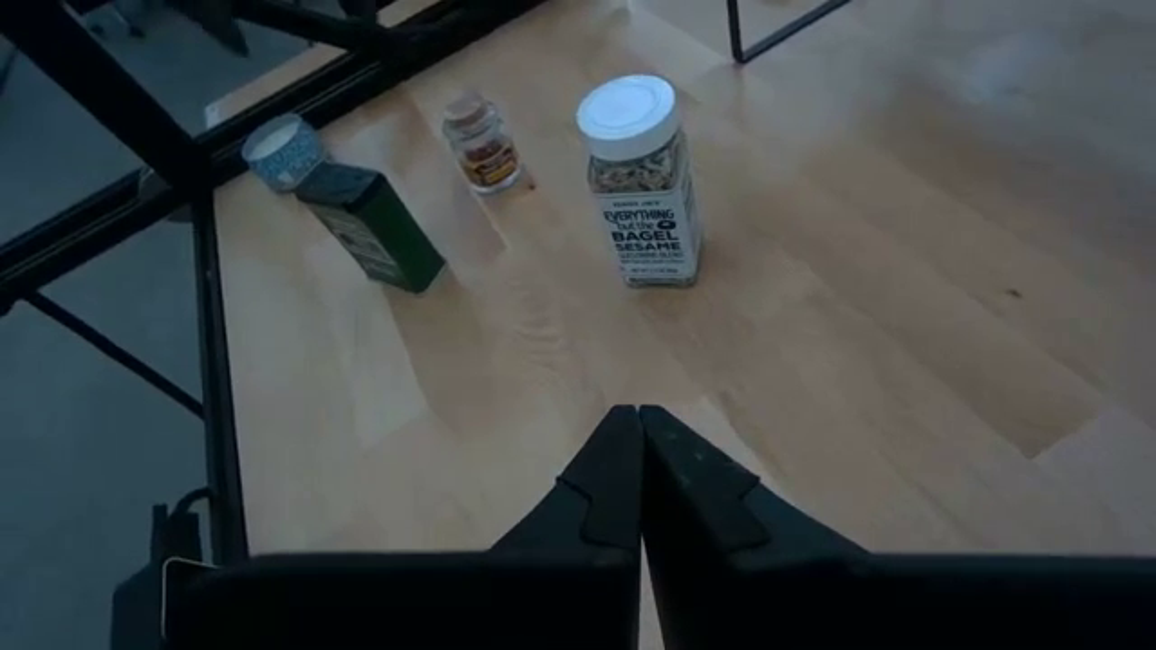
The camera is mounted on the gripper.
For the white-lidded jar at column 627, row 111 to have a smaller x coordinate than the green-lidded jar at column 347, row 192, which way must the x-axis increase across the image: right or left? Left
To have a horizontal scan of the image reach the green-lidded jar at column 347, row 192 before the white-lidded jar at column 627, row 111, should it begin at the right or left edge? Left
